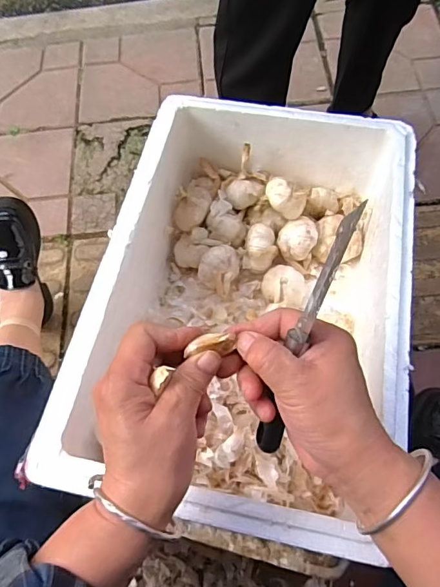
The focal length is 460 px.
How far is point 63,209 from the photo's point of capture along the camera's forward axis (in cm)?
98.5

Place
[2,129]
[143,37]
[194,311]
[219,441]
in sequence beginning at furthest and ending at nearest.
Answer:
[143,37]
[2,129]
[194,311]
[219,441]

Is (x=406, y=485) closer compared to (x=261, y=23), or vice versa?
(x=406, y=485)

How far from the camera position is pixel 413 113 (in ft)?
3.439

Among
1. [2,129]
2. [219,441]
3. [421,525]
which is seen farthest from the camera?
[2,129]

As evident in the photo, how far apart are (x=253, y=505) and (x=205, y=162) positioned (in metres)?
0.424

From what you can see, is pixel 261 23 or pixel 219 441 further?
pixel 261 23

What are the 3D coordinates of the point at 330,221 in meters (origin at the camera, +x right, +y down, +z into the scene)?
(0.140, -0.091, 0.584)

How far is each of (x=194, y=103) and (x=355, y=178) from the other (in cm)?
21.6

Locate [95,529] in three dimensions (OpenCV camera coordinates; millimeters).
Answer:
(-68, 129, 252)

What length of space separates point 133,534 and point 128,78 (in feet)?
3.727

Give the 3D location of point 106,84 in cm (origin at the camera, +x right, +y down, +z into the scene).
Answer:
(-28.2, -51.7, 114.1)

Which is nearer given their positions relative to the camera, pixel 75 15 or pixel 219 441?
pixel 219 441

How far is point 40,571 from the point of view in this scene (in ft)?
0.793

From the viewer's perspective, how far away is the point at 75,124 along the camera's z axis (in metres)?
1.088

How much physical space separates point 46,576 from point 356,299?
439 millimetres

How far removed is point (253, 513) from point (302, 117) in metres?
0.411

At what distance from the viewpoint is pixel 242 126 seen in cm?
53.8

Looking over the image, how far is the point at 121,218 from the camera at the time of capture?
46.9cm

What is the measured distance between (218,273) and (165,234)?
3.19 inches

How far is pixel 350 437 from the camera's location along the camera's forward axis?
261 millimetres

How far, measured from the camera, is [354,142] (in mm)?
529

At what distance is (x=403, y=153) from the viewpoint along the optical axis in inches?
19.43
